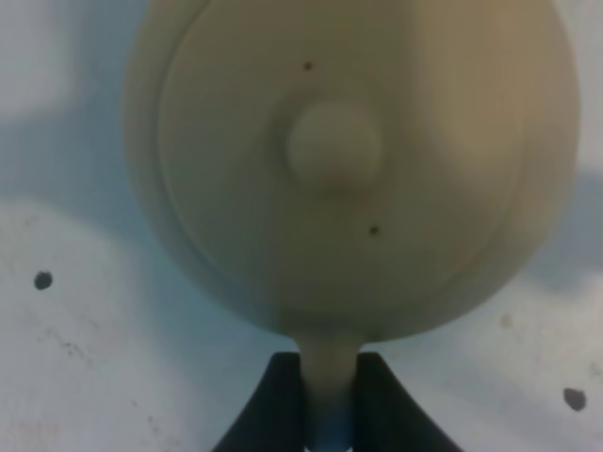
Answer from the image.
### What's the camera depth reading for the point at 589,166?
0.140 metres

